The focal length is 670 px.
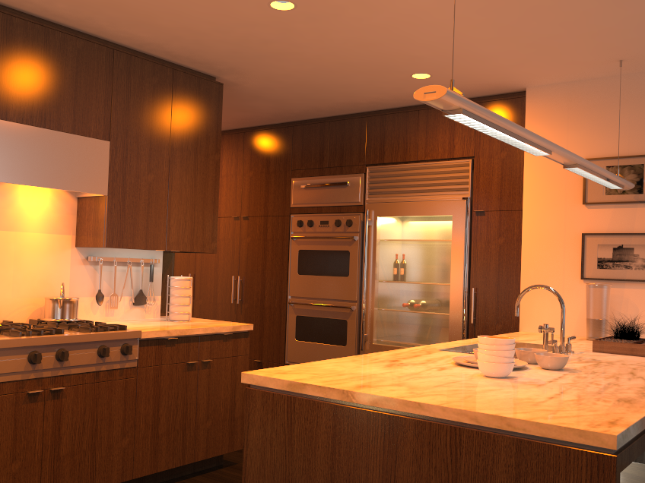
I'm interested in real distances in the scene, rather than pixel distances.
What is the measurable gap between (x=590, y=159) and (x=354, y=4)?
6.50ft

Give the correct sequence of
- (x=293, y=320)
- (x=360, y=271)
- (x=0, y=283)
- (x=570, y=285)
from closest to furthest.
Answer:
(x=0, y=283) → (x=570, y=285) → (x=360, y=271) → (x=293, y=320)

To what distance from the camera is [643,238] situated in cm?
412

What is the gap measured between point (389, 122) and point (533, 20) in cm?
202

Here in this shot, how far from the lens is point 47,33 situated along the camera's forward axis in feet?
12.0

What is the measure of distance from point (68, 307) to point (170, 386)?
0.73 metres

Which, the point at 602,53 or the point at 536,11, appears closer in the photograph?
the point at 536,11

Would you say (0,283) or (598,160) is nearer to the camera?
(0,283)

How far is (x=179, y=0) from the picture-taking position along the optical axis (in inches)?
132

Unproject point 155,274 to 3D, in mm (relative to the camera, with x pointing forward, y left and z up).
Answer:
(4614, 1138, -226)

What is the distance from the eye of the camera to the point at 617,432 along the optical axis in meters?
1.67

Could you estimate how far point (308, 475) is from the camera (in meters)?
2.21

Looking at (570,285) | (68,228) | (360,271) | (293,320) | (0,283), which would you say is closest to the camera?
(0,283)

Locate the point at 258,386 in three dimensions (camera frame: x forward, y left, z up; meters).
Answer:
(2.38, 0.23, -0.52)

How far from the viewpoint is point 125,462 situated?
12.0 feet

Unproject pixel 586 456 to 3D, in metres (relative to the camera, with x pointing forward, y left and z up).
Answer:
(1.68, -0.67, -0.54)

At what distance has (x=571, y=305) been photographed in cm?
438

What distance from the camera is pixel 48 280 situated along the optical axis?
3992 mm

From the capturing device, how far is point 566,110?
4.47m

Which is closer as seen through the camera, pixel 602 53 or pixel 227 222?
pixel 602 53

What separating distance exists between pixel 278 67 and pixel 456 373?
8.47 feet

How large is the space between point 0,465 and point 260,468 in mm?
1500

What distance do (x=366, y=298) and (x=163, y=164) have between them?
77.6 inches
